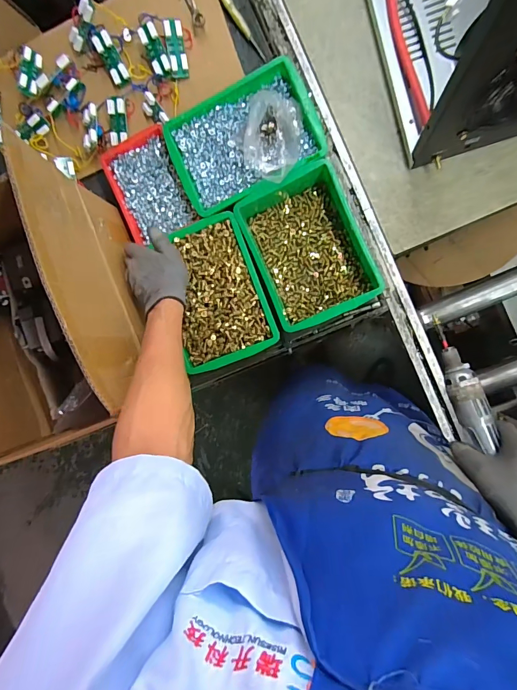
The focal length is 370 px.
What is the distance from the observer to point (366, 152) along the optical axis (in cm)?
67.0

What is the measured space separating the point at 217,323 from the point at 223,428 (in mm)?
951

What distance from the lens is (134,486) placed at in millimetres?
283

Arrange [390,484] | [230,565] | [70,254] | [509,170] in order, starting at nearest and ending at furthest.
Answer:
[230,565] < [390,484] < [70,254] < [509,170]

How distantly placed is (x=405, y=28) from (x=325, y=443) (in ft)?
2.343

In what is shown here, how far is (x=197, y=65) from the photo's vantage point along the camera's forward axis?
0.699 m

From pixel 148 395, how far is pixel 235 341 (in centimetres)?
26.1

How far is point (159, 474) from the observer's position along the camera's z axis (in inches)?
11.56

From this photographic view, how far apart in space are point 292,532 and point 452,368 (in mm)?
337

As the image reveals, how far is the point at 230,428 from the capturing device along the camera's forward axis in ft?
4.961

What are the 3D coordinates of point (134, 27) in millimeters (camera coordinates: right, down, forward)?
(-234, -600, 697)

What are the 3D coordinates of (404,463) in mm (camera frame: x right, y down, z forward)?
(169, 137, 429)

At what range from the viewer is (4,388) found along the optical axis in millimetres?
714

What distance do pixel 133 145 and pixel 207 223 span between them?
218 millimetres

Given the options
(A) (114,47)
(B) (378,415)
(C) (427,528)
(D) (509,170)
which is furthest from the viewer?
(A) (114,47)

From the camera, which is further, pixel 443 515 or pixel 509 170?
pixel 509 170

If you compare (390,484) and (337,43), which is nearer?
(390,484)

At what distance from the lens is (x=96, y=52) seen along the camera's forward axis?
71.5 cm

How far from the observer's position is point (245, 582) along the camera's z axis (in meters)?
0.214

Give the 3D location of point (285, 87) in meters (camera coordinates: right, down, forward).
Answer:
(0.046, -0.440, 0.632)

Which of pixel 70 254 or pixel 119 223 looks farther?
pixel 119 223

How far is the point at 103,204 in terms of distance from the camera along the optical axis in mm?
685

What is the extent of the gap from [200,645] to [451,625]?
13.2 centimetres
